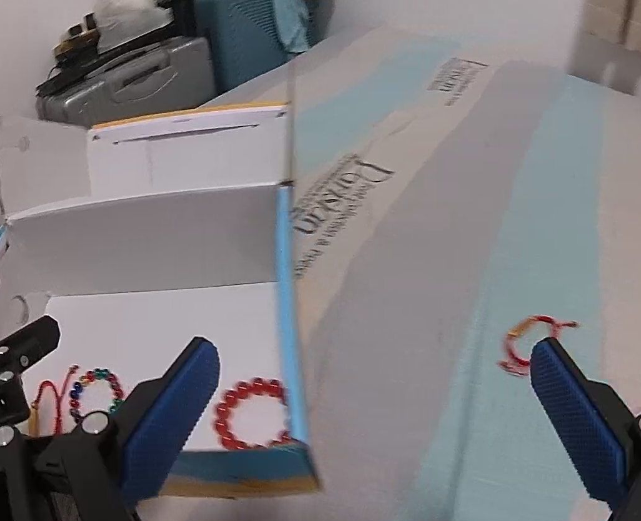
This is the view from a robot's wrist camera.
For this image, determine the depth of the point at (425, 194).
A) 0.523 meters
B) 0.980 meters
A)
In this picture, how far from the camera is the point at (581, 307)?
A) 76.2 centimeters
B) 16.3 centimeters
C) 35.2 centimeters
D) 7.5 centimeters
C)
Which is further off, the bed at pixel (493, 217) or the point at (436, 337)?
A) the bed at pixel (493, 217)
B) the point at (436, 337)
A)
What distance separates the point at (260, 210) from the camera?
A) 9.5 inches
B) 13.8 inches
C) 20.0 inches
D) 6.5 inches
B)
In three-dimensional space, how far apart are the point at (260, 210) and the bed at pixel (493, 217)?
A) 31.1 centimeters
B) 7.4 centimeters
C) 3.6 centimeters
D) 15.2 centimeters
A)
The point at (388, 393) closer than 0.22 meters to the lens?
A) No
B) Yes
A)
